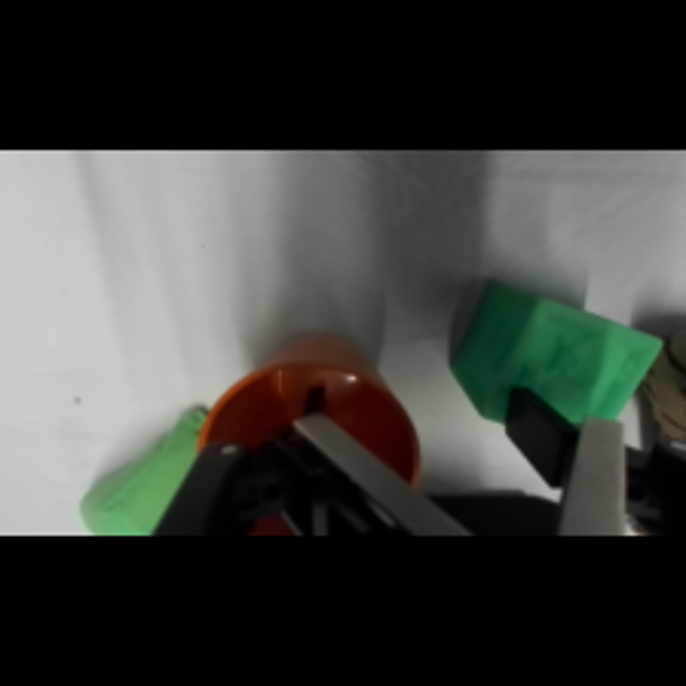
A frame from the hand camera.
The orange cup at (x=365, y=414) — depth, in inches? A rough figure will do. Looks like 7 inches.
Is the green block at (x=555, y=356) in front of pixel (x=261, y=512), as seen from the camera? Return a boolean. False
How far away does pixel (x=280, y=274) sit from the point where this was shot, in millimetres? I'd estimate 190 millimetres.
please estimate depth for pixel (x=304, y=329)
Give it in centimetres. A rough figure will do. Around 20 centimetres.
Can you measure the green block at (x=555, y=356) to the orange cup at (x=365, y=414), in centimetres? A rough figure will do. Roughly 9 centimetres.
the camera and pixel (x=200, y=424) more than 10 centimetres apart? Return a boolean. True
